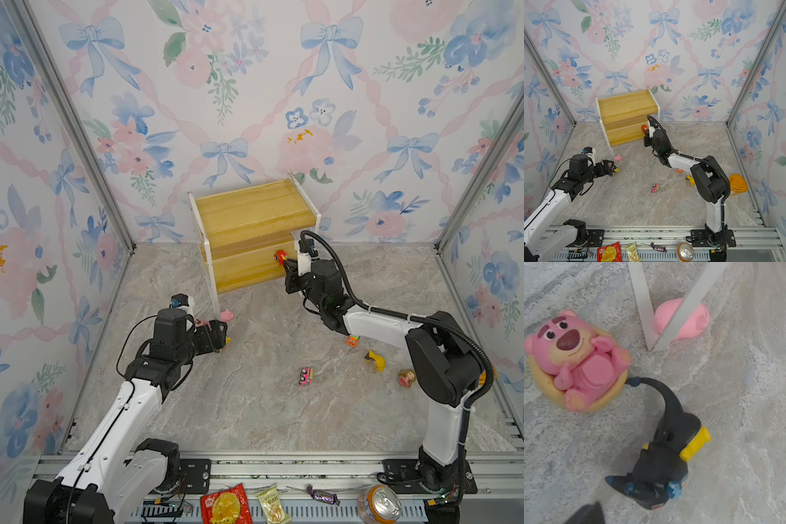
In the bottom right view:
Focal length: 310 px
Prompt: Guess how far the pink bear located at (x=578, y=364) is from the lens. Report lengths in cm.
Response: approximately 21.5 centimeters

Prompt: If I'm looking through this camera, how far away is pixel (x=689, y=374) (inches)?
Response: approximately 10.2 inches

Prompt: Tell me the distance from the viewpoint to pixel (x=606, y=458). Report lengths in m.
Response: approximately 0.237 meters

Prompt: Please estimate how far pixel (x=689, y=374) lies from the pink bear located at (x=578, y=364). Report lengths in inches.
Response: approximately 3.4 inches

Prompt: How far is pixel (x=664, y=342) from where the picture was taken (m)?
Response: approximately 0.235 meters

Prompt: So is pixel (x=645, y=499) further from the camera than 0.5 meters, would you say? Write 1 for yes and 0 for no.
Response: 0

